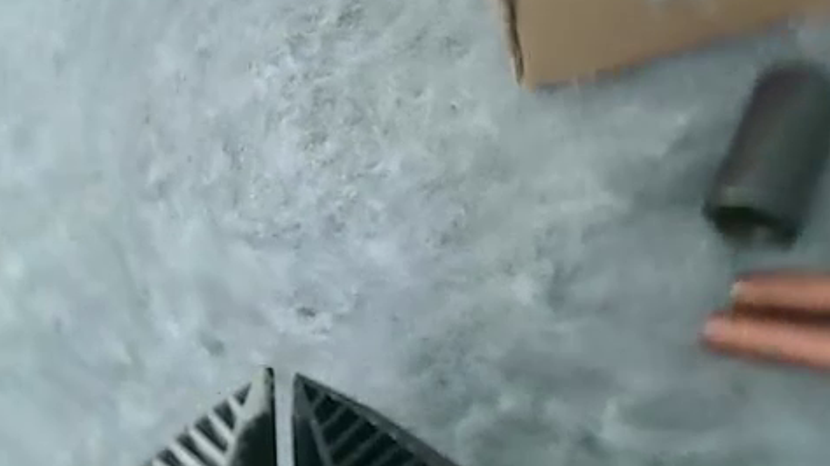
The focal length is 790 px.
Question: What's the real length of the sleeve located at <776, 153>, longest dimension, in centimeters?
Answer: Somewhere around 4 cm.

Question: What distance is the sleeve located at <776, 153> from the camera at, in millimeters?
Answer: It's 148 mm away.

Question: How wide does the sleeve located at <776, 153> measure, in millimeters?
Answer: roughly 17 mm

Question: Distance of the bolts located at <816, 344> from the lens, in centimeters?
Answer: Close to 14 cm.

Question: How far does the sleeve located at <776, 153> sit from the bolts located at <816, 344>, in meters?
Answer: That's roughly 0.04 m.

